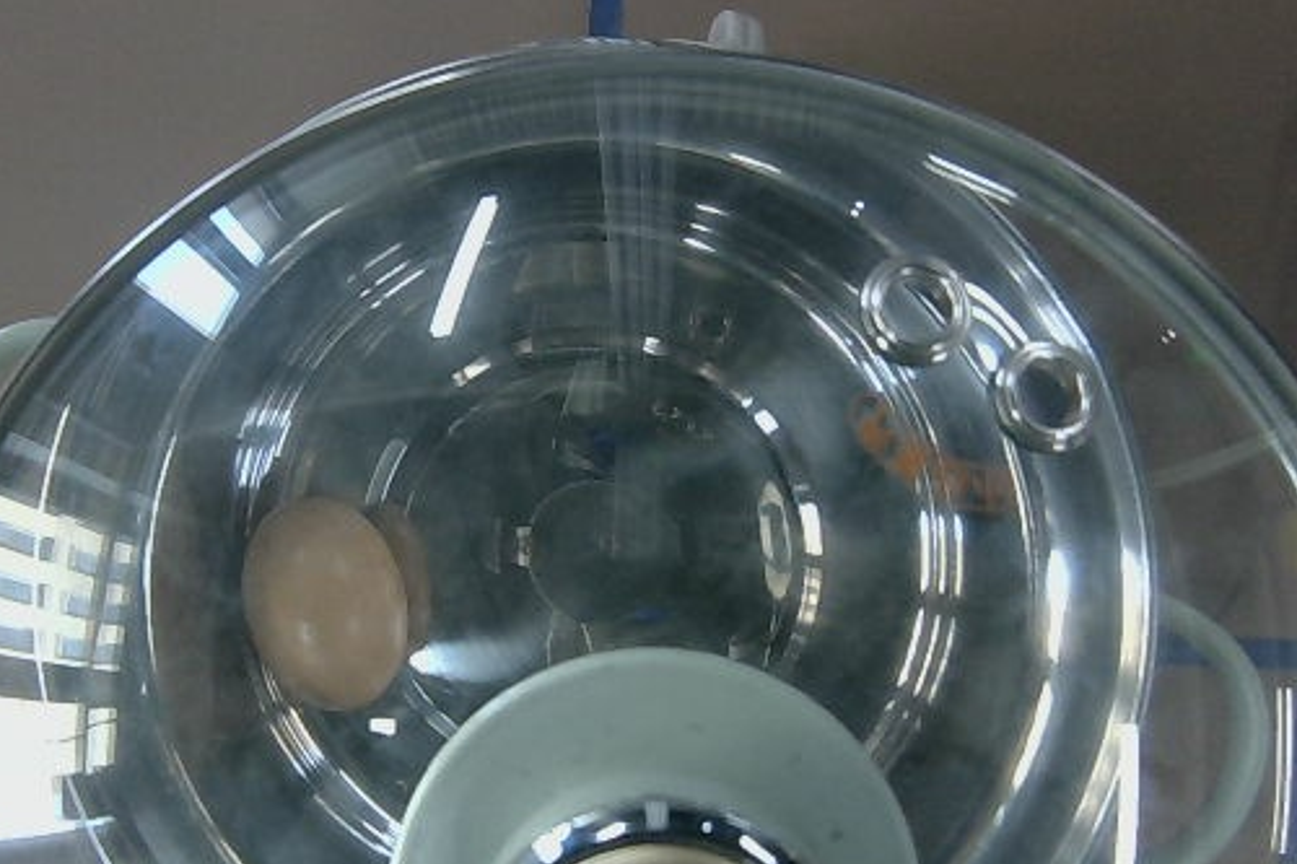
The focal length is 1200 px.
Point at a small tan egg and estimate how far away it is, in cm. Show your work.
Position in the image: (325, 600)
Opposite edges: (300, 502), (351, 706)
Size in pixels = sqrt((351 - 300)^2 + (706 - 502)^2) = 210 px
Actual size: about 5.6 cm
Depth = focal length * actual size / size in pixels = 1200 * 5.6 / 210 = 32.0 cm
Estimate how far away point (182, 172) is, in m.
0.381
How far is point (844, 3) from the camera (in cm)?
37.2
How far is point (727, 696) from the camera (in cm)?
16.5
